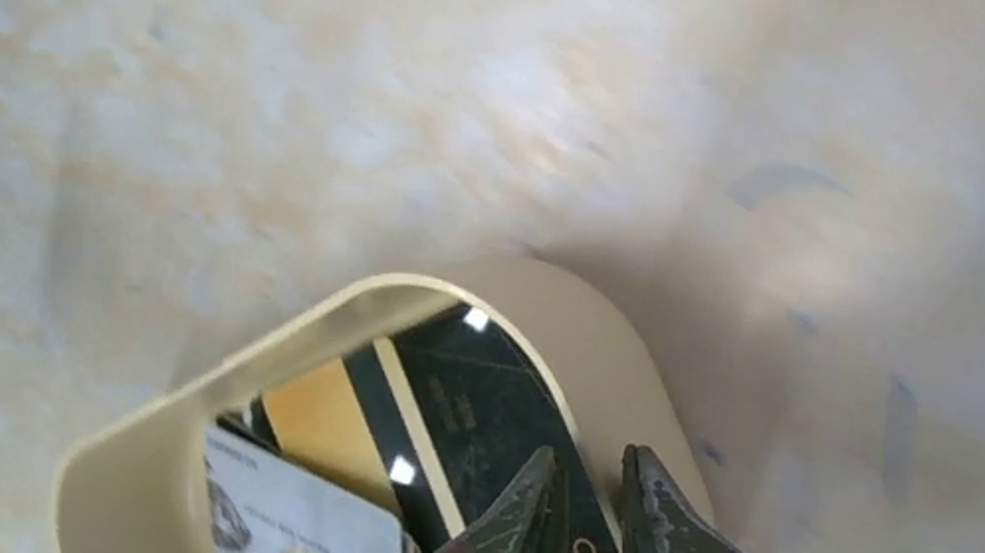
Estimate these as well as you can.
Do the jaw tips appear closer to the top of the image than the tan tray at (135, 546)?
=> yes
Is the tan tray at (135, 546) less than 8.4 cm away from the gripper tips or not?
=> no
